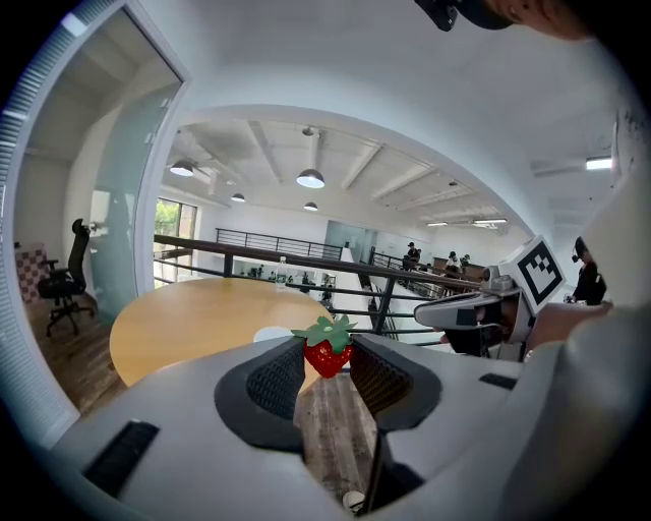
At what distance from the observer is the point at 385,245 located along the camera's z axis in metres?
7.09

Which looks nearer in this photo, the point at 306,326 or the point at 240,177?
the point at 306,326

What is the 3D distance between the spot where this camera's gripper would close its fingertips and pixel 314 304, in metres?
0.80

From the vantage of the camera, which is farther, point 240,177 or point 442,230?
point 442,230

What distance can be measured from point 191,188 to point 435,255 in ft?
34.45

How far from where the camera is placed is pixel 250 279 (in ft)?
3.66

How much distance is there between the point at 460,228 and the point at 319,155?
6721mm

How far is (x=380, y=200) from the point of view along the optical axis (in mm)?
6604

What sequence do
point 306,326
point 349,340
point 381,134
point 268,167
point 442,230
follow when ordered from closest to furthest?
point 349,340 < point 306,326 < point 381,134 < point 268,167 < point 442,230

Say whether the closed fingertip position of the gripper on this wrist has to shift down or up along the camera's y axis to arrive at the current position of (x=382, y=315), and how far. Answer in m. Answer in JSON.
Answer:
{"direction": "down", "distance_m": 0.461}

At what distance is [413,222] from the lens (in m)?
6.98

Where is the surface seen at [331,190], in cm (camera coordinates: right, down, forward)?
(35.0, -298.2, 647.2)

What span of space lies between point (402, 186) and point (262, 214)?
5.71 metres

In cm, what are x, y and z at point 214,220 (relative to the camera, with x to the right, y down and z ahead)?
(-489.5, -168.4, 592.7)

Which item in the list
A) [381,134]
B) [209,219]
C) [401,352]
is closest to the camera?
[401,352]

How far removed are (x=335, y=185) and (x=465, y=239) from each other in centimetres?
627.7

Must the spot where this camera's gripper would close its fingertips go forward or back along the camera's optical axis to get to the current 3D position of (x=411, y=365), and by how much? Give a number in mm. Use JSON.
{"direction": "back", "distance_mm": 53}

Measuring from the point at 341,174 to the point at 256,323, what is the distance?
19.616ft

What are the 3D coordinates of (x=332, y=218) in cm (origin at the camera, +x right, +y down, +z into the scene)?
(39.3, -175.2, 663.8)

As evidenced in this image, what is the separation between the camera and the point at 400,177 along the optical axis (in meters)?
4.45

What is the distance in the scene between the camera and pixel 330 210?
6596 mm

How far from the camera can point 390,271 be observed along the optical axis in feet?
4.05

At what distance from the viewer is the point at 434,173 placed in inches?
133.19

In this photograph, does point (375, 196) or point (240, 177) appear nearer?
point (240, 177)

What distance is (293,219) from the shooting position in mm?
6511

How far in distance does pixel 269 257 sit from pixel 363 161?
13.858 feet

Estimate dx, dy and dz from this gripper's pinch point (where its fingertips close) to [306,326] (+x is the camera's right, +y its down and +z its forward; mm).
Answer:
(-81, 248, 527)
